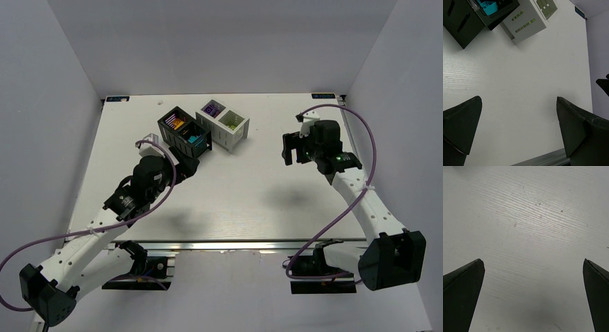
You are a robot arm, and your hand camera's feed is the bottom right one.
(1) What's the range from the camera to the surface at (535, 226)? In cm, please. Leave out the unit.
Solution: 31.8
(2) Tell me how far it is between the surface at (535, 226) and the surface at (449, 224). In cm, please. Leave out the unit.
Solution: 15.1
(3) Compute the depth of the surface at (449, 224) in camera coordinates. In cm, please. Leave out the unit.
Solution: 33.3
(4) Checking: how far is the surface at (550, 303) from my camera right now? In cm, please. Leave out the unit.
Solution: 31.6
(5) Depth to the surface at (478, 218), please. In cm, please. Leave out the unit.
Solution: 32.8
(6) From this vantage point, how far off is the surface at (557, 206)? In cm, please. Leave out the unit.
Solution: 31.5
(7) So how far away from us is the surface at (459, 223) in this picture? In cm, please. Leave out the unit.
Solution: 33.1
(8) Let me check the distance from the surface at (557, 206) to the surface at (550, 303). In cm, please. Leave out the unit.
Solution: 16.7
